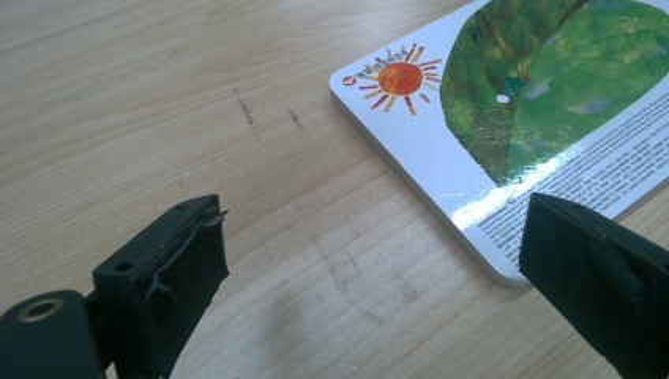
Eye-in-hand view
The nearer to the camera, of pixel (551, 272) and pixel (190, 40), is pixel (551, 272).
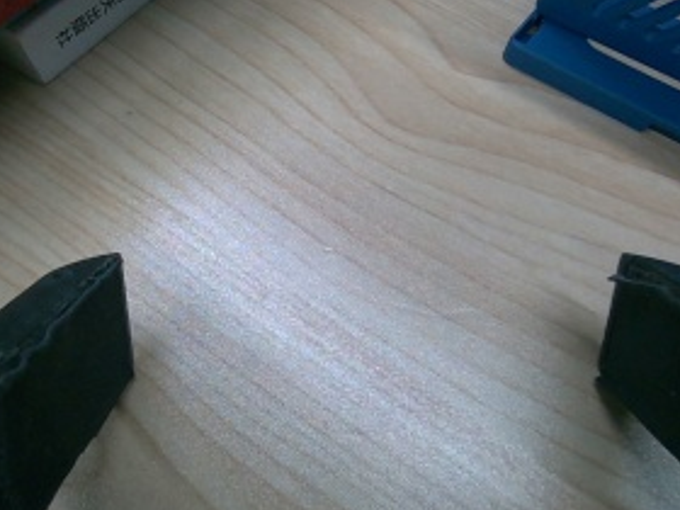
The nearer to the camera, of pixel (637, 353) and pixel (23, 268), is pixel (637, 353).
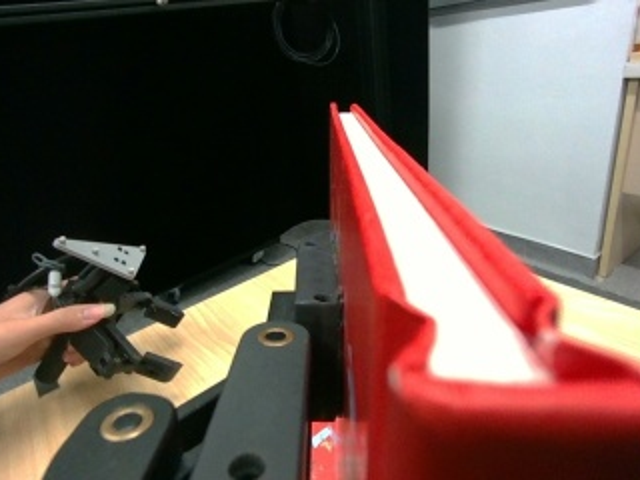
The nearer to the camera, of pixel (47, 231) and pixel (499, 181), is pixel (47, 231).
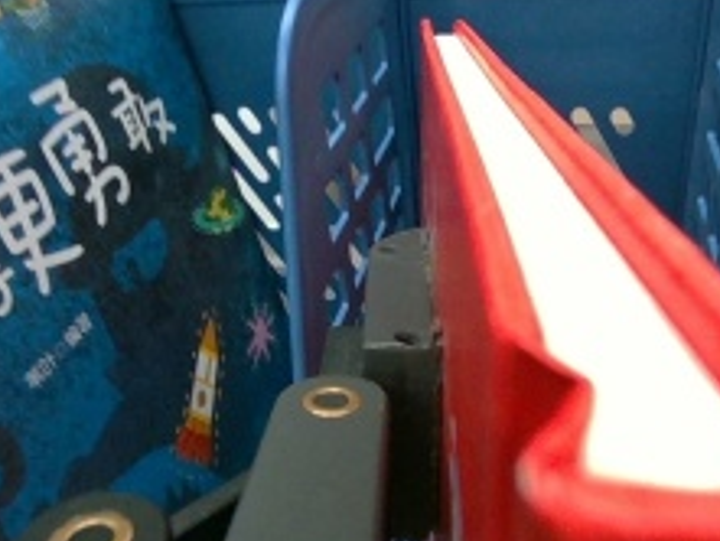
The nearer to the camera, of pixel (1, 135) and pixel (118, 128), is pixel (1, 135).
